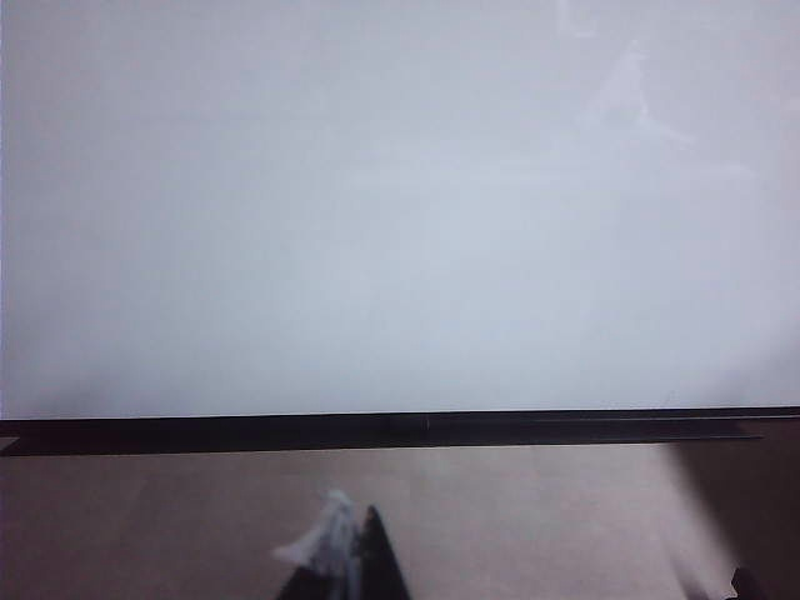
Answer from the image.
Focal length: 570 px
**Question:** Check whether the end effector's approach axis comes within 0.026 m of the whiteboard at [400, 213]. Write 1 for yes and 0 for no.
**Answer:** 0

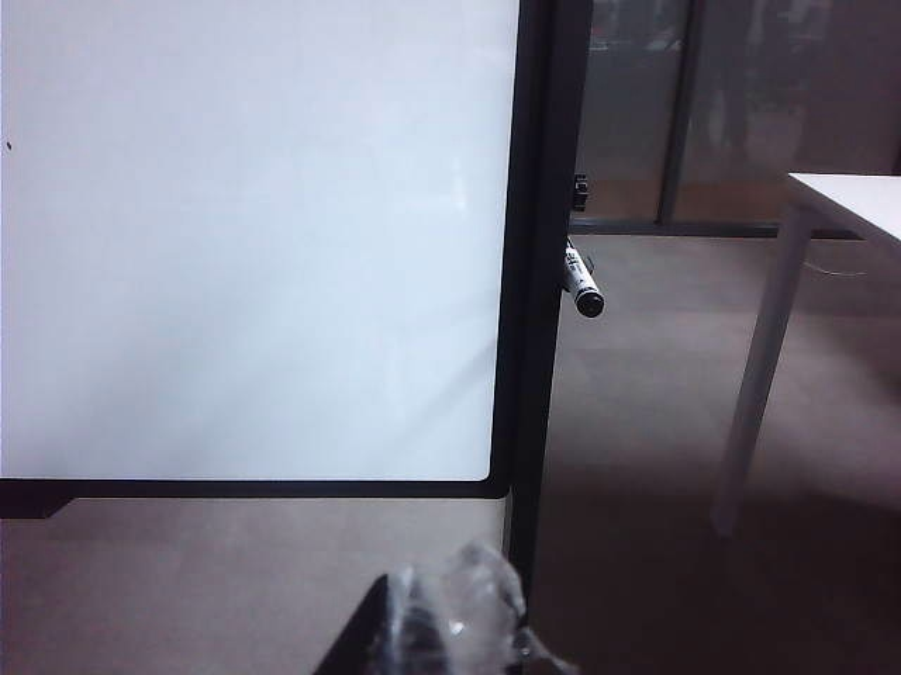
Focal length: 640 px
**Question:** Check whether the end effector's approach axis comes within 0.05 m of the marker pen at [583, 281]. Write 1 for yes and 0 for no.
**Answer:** 0

